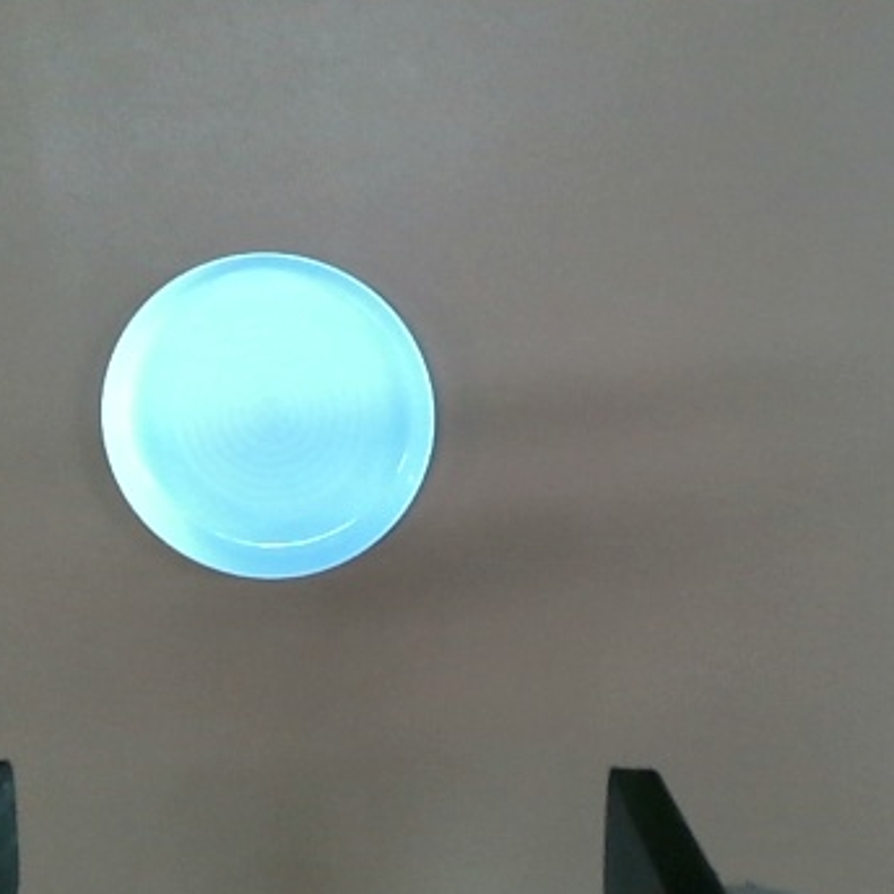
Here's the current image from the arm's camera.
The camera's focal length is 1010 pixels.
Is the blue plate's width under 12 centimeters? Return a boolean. False
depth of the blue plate About 57 centimeters
